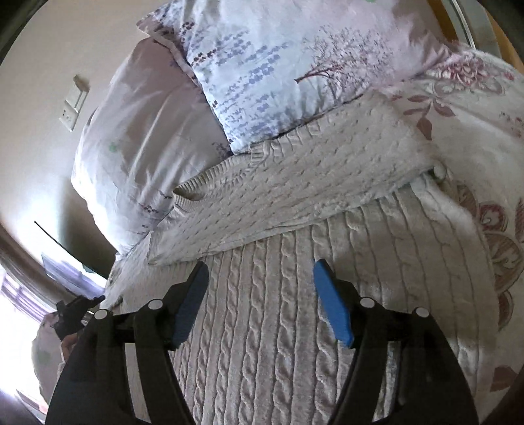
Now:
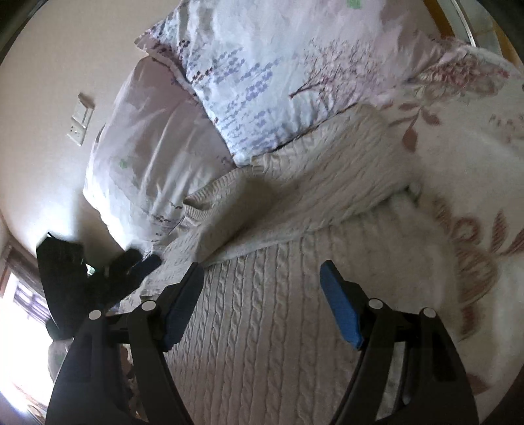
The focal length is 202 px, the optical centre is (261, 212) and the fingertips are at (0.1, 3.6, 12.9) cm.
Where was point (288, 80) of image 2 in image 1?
[295, 64]
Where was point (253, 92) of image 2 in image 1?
[257, 75]
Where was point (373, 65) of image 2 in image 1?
[384, 56]
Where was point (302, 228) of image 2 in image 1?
[312, 214]
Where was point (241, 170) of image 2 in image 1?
[238, 157]
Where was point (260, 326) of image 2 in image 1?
[262, 329]
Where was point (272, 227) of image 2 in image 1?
[275, 215]
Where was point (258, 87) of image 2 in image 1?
[263, 69]
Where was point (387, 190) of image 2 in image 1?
[409, 173]
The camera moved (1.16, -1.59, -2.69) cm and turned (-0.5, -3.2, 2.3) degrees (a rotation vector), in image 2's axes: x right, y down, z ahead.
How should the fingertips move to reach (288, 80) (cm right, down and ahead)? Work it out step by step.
In image 1: (295, 64)
Lens distortion: too large to triangulate
Estimated depth ≈ 22.6 cm
Right of the camera ≈ 3.5 cm
Down from the camera ≈ -17.6 cm
Offset = (right, down, depth) - fingertips = (3.5, -17.6, 22.6) - (0.1, 3.6, 12.9) = (3.4, -21.2, 9.7) cm
Is that point where the fingertips would close? no
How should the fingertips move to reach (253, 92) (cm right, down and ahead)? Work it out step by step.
In image 1: (257, 75)
Lens distortion: too large to triangulate
Estimated depth ≈ 25.3 cm
Right of the camera ≈ -1.2 cm
Down from the camera ≈ -17.2 cm
Offset = (right, down, depth) - fingertips = (-1.2, -17.2, 25.3) - (0.1, 3.6, 12.9) = (-1.3, -20.8, 12.4) cm
Is that point where the fingertips would close? no
